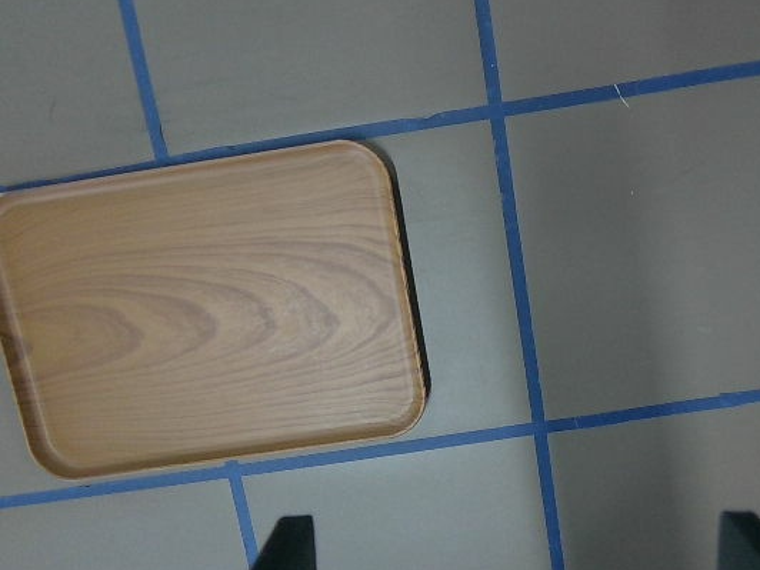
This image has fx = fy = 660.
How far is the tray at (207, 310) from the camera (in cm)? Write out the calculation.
Real size ≈ 22.4 cm
Edges: (184, 166), (227, 457)
Size in pixels = √((227 - 184)² + (457 - 166)²) = 294 px
Distance = focal length × real size / size in pixels = 660 × 22.4 / 294 = 50.3 cm
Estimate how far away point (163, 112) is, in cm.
47.0
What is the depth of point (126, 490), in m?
0.524
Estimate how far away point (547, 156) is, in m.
0.474
